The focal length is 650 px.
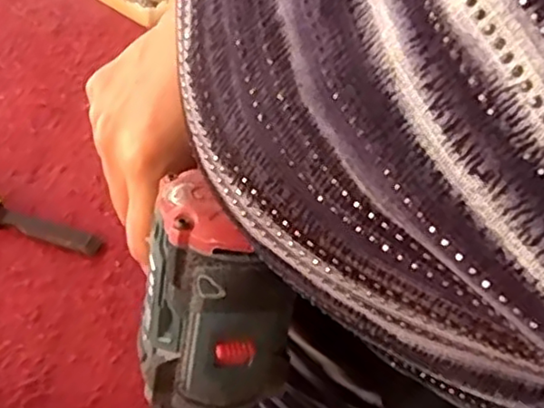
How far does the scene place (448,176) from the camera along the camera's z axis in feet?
0.372

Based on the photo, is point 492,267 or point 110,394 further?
point 110,394

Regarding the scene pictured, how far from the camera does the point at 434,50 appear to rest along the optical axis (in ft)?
0.374

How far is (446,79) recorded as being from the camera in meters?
0.112

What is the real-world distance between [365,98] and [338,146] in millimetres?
11

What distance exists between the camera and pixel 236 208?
0.552 feet

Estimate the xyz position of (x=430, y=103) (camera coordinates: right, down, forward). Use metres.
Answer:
(0.027, -0.017, 0.114)

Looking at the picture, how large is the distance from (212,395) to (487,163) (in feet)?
0.517

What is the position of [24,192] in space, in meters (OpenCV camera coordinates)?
(-0.191, -0.009, 0.488)

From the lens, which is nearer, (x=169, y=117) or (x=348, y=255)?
(x=348, y=255)

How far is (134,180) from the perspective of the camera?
259mm

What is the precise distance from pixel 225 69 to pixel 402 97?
53 mm

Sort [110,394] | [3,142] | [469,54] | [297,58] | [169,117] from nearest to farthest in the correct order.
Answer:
[469,54] → [297,58] → [169,117] → [110,394] → [3,142]

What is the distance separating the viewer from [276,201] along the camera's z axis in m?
0.152

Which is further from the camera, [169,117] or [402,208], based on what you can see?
[169,117]

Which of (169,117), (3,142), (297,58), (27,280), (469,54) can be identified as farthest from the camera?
(3,142)

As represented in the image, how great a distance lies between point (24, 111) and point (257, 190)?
0.462 m

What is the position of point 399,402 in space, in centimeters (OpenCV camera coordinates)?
(5.6, 8.8, 29.5)

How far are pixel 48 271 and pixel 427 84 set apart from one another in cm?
37.8

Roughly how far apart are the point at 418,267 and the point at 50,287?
34.7 centimetres

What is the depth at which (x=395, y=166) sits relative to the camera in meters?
0.122

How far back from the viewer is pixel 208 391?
233mm

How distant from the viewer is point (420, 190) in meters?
0.118
